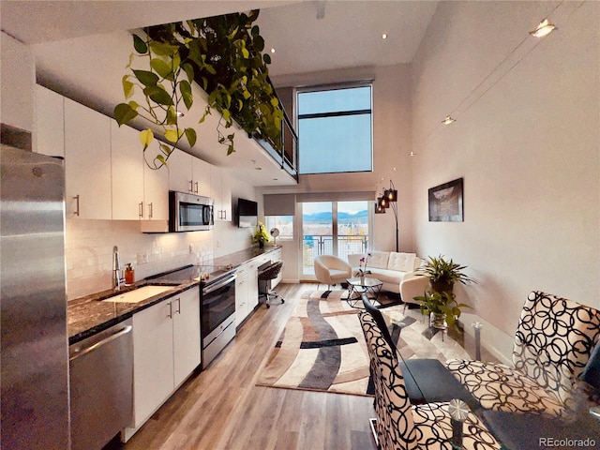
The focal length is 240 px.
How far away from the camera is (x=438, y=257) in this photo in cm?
404

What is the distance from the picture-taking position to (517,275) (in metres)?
2.26

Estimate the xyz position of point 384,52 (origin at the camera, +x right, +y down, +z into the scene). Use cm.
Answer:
(175, -356, 488)

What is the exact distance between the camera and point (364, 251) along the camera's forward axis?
585 centimetres

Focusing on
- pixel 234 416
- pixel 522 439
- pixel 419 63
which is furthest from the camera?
pixel 419 63

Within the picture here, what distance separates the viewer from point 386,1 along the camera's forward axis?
3.72m

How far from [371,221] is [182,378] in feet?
16.0

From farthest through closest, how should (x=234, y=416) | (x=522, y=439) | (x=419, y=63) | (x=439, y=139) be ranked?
(x=419, y=63) → (x=439, y=139) → (x=234, y=416) → (x=522, y=439)

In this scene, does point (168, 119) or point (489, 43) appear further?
point (489, 43)

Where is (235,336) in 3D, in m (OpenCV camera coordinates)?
(-0.86, 1.49, 3.17)

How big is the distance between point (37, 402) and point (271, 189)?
5397 millimetres

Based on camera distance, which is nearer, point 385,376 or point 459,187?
point 385,376

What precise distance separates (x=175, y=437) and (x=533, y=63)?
13.3ft

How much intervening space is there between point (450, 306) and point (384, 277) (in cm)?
187

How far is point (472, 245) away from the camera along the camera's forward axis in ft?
9.87

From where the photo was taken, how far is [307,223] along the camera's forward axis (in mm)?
6098

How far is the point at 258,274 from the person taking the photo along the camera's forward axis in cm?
410

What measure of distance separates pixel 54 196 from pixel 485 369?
247 centimetres

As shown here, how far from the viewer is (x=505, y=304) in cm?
241

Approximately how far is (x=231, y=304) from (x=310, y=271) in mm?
3349

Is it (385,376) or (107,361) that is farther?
(107,361)

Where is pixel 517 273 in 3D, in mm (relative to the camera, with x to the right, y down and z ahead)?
(2068, 458, 2250)

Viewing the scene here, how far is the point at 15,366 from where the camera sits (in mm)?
760
